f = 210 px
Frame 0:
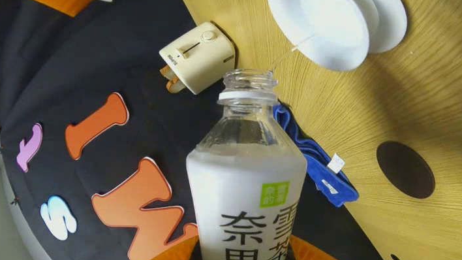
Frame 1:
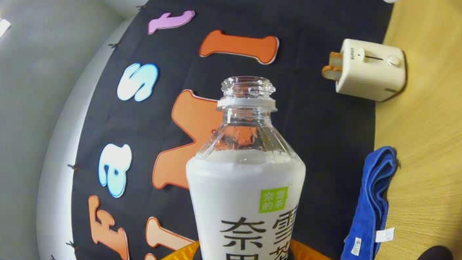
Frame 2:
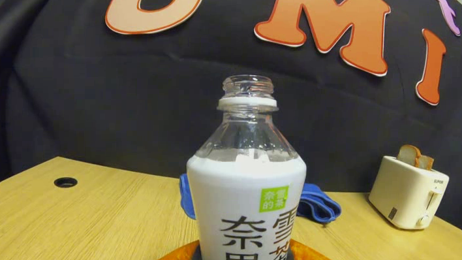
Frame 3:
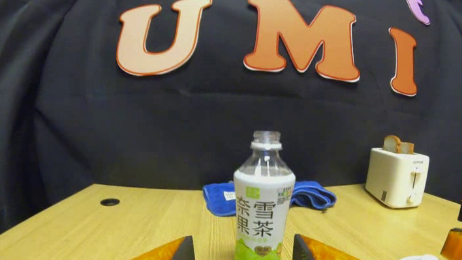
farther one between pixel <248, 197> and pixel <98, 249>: pixel <98, 249>
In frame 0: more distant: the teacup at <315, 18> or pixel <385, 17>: the teacup at <315, 18>
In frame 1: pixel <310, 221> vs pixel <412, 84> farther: pixel <310, 221>
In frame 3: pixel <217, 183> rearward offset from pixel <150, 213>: 180 millimeters
